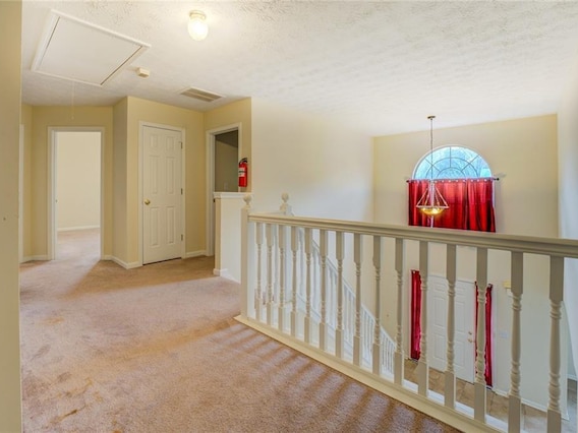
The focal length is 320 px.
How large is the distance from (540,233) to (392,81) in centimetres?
375

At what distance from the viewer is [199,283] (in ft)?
11.3

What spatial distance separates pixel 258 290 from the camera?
7.69ft

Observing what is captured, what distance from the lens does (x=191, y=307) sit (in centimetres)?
271

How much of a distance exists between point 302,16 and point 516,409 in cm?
252

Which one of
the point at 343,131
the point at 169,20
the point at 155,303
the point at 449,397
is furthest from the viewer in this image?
the point at 343,131

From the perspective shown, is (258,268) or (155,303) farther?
(155,303)

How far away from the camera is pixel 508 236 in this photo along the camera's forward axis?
1.25 metres

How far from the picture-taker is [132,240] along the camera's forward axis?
4.11 m

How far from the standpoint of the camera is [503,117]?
509 centimetres

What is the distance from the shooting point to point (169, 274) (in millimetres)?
3762

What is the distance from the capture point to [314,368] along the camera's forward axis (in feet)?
5.88

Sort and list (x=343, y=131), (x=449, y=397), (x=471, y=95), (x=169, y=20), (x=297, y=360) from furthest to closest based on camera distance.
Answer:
(x=343, y=131)
(x=471, y=95)
(x=169, y=20)
(x=297, y=360)
(x=449, y=397)

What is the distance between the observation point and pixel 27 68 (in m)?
3.03

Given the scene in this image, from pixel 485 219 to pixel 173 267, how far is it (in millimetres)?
5047

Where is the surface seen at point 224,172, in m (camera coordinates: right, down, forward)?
(-1.10, -0.75, 5.30)

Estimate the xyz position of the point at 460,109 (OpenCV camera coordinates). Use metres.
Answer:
(2.45, -1.54, 4.62)

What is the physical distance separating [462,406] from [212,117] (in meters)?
4.43

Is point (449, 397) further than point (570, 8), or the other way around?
point (570, 8)

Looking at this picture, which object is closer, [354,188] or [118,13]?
[118,13]

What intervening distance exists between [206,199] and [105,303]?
7.85ft

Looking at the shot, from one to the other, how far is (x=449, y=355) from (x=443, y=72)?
2901mm

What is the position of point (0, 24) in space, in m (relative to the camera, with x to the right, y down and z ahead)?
(-0.66, -0.44, 0.70)
